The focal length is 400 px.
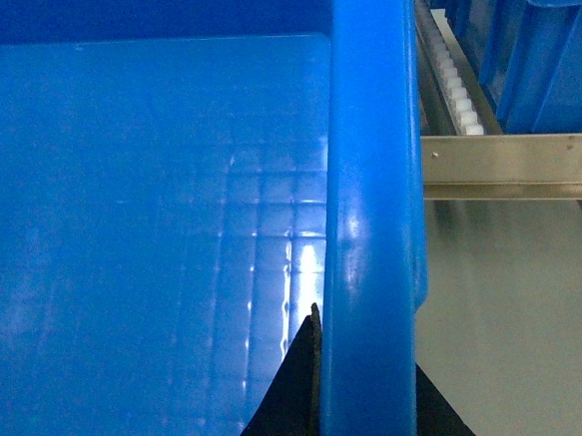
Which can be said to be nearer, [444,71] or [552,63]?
[552,63]

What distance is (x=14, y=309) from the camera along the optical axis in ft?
0.801

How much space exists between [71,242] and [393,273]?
24.5 centimetres

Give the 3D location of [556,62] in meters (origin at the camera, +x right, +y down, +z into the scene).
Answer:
(0.290, -0.171, 0.434)

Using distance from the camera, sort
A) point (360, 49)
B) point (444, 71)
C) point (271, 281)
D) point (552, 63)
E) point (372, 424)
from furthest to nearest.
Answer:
point (444, 71) → point (552, 63) → point (271, 281) → point (360, 49) → point (372, 424)

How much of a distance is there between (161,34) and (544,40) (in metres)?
0.390

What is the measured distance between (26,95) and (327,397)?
0.329 metres

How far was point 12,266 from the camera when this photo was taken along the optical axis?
255 millimetres

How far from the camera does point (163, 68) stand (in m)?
0.290

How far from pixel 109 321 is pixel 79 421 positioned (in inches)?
2.13

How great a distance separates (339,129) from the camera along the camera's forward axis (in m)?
0.077

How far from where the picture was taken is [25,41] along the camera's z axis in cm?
31.0

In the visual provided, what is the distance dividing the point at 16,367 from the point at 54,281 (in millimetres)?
52

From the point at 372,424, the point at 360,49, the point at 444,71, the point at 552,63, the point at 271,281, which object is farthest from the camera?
the point at 444,71

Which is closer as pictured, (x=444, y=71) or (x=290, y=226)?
(x=290, y=226)

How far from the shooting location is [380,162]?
75mm

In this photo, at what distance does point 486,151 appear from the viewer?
0.512m

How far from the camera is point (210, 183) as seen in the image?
0.850 feet

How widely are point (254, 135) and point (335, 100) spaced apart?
19.3cm

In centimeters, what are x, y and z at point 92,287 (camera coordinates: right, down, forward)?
(-12.0, 4.3, 24.3)

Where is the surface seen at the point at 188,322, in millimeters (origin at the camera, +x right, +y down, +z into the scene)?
(-59, 60, 228)

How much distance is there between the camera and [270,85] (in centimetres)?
27.6

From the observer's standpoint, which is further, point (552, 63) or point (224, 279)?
point (552, 63)
